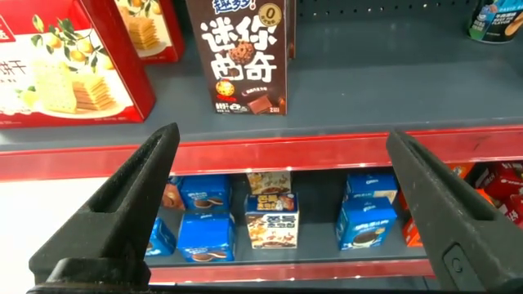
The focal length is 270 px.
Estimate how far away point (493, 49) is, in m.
0.394
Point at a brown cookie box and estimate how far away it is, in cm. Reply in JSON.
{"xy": [241, 56], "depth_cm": 25.9}
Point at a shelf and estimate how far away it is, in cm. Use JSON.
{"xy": [368, 82], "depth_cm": 34.8}
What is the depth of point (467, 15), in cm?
46.5
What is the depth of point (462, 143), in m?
0.299
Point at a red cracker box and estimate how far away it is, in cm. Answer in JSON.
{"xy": [66, 69], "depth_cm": 26.8}
